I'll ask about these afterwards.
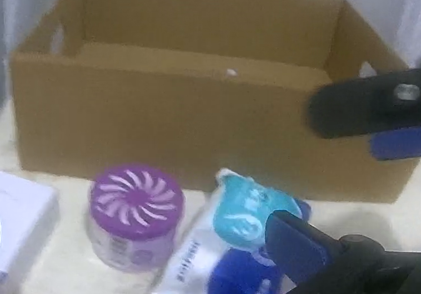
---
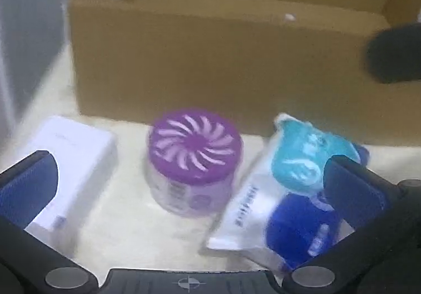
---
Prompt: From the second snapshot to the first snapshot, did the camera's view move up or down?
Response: Up

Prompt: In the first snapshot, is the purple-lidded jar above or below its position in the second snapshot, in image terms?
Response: Below

